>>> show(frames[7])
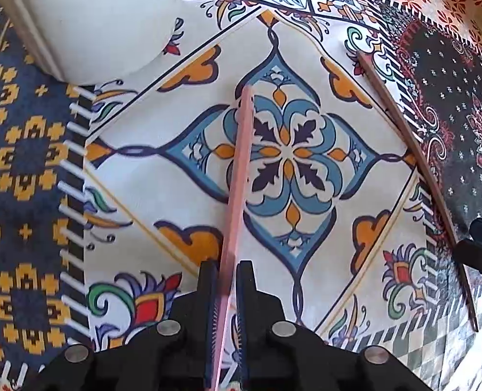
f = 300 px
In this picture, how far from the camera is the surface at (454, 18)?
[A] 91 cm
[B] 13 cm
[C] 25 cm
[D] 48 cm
[C] 25 cm
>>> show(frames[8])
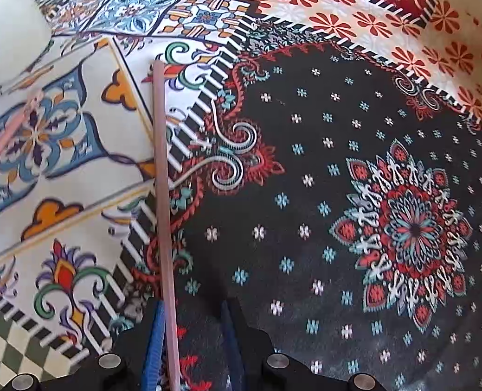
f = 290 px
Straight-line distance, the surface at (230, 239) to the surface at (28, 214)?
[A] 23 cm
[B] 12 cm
[B] 12 cm
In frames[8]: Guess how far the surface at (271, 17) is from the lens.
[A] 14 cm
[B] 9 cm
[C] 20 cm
[C] 20 cm
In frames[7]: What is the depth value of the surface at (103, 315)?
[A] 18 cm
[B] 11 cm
[B] 11 cm
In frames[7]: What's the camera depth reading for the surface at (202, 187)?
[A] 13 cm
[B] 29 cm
[A] 13 cm
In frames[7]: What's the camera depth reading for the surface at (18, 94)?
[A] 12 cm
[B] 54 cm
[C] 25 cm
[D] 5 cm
[A] 12 cm
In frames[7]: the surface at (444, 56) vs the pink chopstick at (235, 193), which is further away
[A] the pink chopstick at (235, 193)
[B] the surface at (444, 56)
[B] the surface at (444, 56)
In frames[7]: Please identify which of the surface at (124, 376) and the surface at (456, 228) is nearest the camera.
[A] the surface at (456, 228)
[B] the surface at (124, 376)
[B] the surface at (124, 376)
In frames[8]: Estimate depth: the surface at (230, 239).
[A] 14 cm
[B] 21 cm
[A] 14 cm
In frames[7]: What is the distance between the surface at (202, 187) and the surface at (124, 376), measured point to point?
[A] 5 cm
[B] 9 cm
[B] 9 cm
